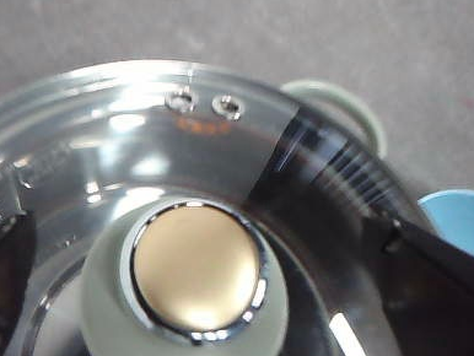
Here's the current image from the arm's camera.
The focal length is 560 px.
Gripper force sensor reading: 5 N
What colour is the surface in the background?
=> The background surface is grey.
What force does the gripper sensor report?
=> 5 N
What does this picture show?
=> It shows a close view from above of a shiny metal pot or lid with a round gold-topped knob, resting on a grey surface.
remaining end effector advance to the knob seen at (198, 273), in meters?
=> 0.031 m
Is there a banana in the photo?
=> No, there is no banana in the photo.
